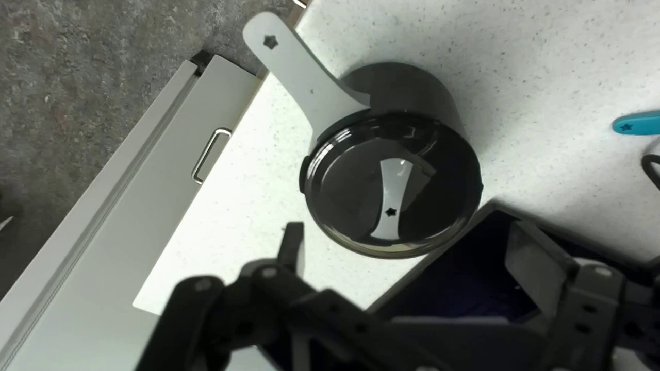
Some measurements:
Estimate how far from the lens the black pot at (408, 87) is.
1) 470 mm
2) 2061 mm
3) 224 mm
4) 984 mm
3
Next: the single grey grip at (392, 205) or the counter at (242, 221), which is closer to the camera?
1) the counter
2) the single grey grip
2
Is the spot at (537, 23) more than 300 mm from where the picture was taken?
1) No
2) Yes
1
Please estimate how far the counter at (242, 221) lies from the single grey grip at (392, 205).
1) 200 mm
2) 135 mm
1
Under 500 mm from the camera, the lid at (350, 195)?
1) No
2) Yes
2
